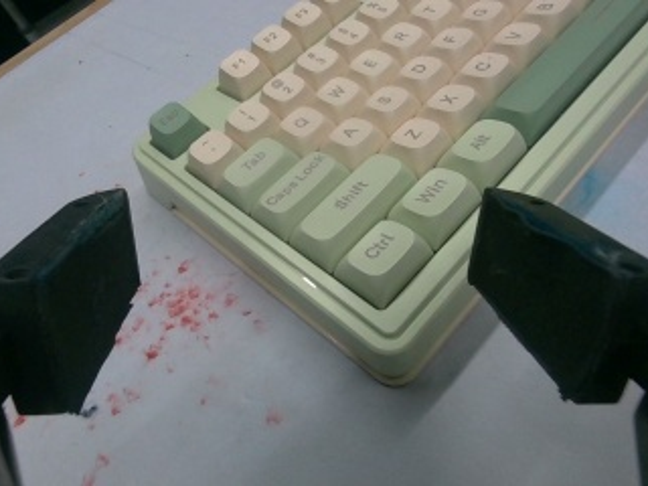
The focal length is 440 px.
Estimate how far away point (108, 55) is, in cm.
32.6
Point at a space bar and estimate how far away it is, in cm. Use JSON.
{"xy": [535, 98], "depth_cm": 13.5}
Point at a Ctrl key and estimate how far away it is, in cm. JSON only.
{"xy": [389, 254], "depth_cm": 11.8}
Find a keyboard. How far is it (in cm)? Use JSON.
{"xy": [387, 106], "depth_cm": 15.0}
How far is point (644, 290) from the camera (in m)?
0.065
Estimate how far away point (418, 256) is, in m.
0.118
